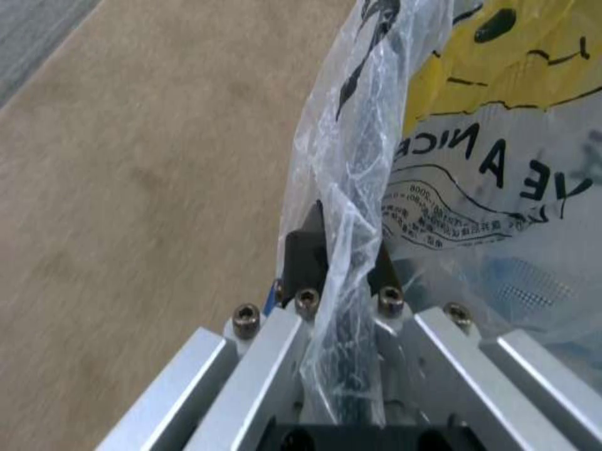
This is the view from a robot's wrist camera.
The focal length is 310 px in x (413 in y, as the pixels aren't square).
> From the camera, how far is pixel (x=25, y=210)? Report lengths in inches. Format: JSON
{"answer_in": 17.2}
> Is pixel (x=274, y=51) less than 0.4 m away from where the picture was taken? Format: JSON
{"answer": false}
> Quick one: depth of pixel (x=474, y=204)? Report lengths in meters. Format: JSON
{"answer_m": 0.222}
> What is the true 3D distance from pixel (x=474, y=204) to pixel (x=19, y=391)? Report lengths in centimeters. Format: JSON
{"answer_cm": 51.8}
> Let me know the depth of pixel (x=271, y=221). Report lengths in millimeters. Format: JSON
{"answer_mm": 504}
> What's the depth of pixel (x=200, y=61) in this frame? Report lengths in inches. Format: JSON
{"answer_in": 22.9}
